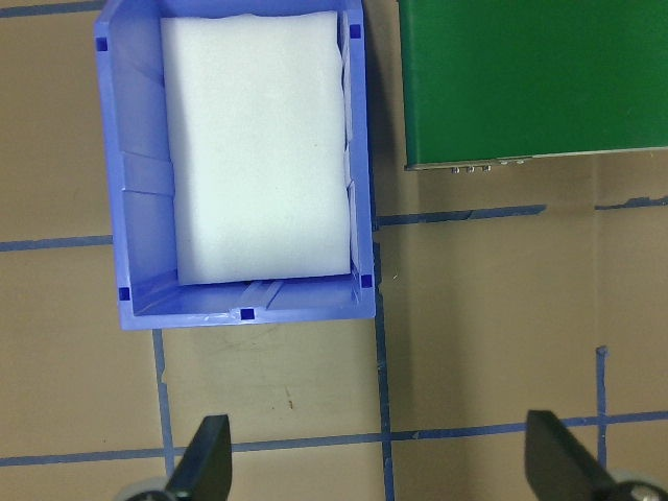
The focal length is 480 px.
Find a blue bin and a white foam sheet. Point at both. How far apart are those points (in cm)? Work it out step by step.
Blue bin: pixel (153, 302), depth: about 42.0 cm
White foam sheet: pixel (256, 120), depth: about 47.2 cm
Gap across the image: about 19.0 cm
Depth gap = 47.2 - 42.0 = 5.2 cm
Total distance = sqrt(gap across the image^2 + depth gap^2) = sqrt(19.0^2 + 5.2^2) = 19.7 cm
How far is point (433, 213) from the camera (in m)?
0.515
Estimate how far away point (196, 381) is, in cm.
53.3
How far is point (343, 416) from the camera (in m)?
0.537
